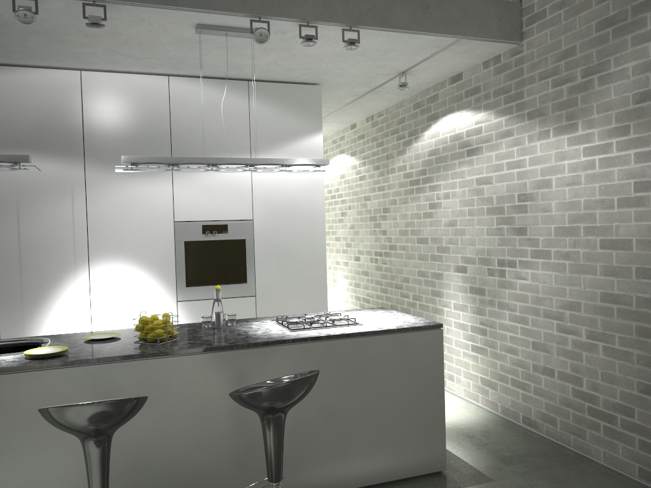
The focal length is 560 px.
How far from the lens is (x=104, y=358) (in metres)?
2.96

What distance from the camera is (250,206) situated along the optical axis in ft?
16.9

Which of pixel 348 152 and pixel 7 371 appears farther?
pixel 348 152

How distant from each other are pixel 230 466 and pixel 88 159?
2840 mm

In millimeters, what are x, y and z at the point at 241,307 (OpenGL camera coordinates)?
(-760, -575, -5127)

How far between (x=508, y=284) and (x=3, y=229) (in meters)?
4.06

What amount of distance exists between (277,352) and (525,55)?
9.58 ft

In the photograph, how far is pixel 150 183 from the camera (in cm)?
484

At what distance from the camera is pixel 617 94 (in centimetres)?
351

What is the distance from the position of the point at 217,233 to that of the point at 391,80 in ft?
7.08

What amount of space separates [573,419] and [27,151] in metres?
4.61

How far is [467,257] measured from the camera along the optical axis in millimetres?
5105

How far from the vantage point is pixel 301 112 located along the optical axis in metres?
5.29

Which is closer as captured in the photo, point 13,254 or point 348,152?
point 13,254

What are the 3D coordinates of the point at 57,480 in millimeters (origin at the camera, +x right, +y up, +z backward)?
(-1374, -1215, -2891)

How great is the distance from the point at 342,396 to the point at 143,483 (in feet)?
3.95

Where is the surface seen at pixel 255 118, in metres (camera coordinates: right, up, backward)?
(-0.64, 1.14, -5.14)

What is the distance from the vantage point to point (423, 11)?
402cm

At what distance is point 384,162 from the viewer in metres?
6.61

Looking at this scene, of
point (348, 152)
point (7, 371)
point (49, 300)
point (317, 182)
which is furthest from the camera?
point (348, 152)

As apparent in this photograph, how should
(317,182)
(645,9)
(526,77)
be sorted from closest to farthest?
(645,9) → (526,77) → (317,182)

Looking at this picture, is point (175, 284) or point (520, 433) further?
point (175, 284)

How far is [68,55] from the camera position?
430 cm
